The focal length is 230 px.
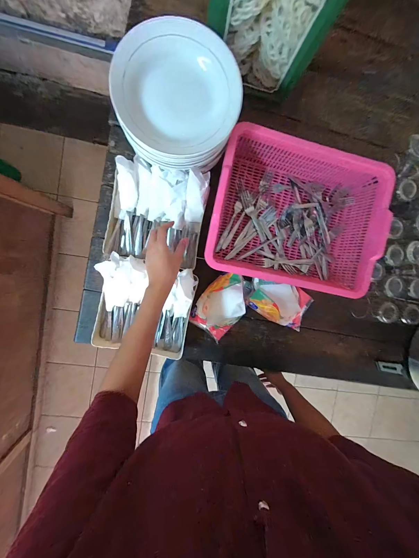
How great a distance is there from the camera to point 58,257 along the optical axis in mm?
1175

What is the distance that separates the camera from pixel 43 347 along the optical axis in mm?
1178

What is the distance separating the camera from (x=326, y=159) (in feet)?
1.722

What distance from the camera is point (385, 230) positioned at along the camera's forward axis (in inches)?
20.20

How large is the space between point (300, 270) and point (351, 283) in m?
0.122

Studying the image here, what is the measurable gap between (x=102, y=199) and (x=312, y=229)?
537 mm

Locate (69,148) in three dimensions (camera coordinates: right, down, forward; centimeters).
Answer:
(-70.9, -66.5, 115.4)

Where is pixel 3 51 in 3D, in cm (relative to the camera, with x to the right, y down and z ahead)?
(-93.2, -103.1, 103.1)

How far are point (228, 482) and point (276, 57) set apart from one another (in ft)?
2.475

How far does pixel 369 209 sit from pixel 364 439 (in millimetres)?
1785

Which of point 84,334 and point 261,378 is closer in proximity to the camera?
point 84,334

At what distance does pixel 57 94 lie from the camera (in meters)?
1.176

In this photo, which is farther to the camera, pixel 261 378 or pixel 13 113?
pixel 13 113

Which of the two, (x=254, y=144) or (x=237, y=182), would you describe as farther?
(x=237, y=182)

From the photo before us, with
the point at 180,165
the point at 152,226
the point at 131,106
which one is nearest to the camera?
the point at 131,106

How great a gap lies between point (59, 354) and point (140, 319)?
3.707ft

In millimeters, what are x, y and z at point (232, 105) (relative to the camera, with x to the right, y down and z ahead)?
(41, -315, 412)

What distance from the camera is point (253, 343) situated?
0.645 metres

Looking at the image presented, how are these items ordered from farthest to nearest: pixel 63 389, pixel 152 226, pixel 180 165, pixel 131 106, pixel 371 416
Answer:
pixel 371 416 > pixel 63 389 > pixel 152 226 > pixel 180 165 > pixel 131 106

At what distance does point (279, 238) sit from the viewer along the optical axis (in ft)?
1.940

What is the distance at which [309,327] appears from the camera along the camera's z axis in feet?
2.215

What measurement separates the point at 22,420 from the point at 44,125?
5.016ft

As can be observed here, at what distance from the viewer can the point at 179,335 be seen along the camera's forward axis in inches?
22.86
